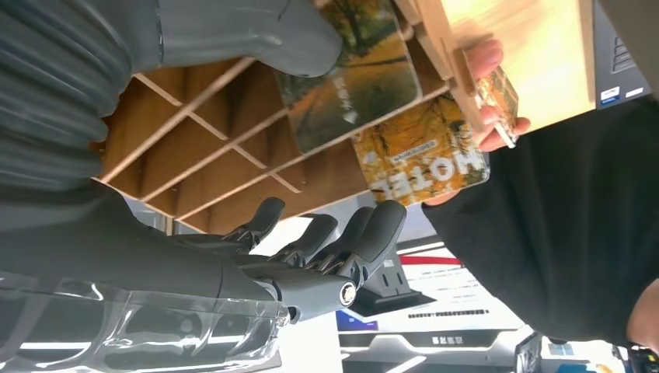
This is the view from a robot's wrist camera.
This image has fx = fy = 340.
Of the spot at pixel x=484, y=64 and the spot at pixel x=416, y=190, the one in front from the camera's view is the spot at pixel x=416, y=190.
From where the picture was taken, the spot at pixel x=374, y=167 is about 17.7 cm away.
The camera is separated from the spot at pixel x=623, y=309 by 54.0 cm.
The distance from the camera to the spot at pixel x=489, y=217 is 61.1 cm.
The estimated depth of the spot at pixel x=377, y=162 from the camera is 17.7 cm.
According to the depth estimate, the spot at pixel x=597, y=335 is 54.8 cm from the camera.
